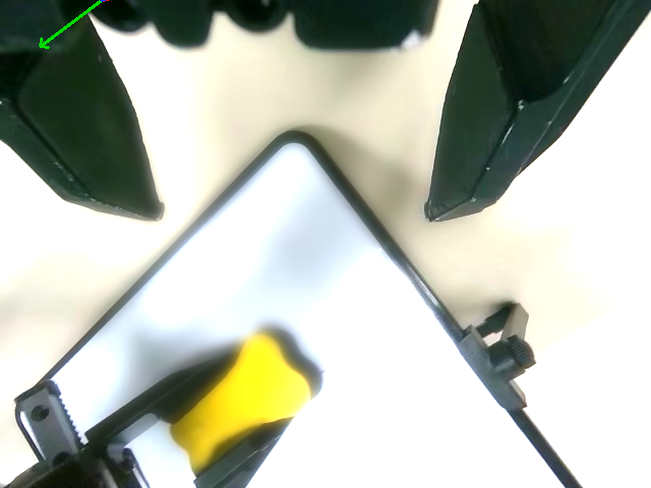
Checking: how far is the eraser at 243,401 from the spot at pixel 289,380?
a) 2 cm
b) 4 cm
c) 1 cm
a
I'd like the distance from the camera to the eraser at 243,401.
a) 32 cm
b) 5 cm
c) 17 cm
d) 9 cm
c
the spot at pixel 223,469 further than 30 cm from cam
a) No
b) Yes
a
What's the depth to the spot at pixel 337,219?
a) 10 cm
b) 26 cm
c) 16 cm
c
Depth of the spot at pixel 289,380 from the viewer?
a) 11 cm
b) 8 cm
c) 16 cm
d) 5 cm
c
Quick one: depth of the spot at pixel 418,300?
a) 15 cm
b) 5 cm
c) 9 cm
a
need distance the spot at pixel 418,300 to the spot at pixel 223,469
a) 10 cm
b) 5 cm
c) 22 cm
a
